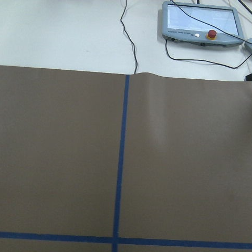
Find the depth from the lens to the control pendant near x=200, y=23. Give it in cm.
89.1 centimeters.
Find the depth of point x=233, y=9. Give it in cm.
94.0 centimeters.
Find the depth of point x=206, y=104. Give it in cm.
59.1 centimeters.
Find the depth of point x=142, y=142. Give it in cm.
53.3 centimeters.
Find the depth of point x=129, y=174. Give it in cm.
49.4 centimeters.
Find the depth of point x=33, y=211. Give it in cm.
45.7 centimeters.
